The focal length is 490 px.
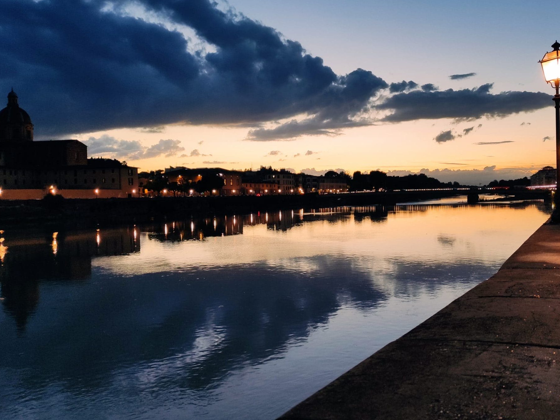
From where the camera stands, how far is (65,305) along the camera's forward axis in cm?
1706

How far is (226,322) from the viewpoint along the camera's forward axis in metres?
14.1

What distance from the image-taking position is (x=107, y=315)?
15391mm

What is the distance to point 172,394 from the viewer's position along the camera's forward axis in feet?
30.0

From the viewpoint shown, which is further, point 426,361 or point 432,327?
point 432,327

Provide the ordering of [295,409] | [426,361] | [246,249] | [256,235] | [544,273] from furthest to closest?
1. [256,235]
2. [246,249]
3. [544,273]
4. [426,361]
5. [295,409]

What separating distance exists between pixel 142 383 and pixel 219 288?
956 cm

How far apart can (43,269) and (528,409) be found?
26966mm

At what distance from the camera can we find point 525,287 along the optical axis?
8405 mm

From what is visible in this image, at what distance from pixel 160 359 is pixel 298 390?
140 inches

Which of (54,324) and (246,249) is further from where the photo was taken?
(246,249)

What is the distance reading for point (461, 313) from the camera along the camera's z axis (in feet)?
22.9

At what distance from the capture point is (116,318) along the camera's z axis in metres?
14.9

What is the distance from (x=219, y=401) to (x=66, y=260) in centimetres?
2427

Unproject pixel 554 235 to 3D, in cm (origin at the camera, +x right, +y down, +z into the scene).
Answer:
(905, 84, 1629)

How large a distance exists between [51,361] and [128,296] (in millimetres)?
7137

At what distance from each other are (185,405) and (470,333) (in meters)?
5.27

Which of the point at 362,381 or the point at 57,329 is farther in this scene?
the point at 57,329

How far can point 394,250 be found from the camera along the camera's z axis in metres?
31.1

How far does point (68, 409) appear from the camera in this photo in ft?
28.8

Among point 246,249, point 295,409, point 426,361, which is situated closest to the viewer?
point 295,409

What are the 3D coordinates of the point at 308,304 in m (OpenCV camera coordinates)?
(0.94, 3.09, 16.07)

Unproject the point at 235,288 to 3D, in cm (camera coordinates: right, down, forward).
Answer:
(-176, 309, 1920)
